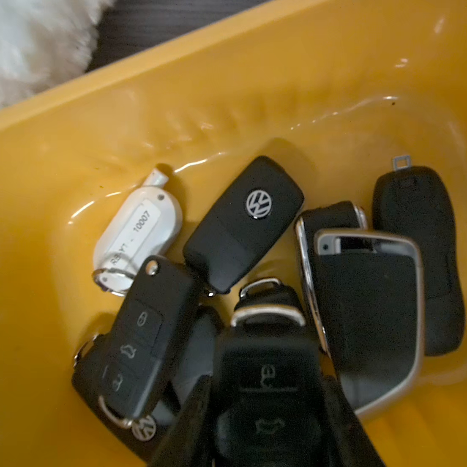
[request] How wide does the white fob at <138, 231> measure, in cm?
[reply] ~2.8 centimetres
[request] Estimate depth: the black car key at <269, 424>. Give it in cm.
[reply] ~6.9 centimetres
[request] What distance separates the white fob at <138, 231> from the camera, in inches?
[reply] ~5.3 inches
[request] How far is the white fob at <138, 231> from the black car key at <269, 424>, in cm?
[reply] ~9.9 centimetres
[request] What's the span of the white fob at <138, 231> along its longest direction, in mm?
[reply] ~52 millimetres
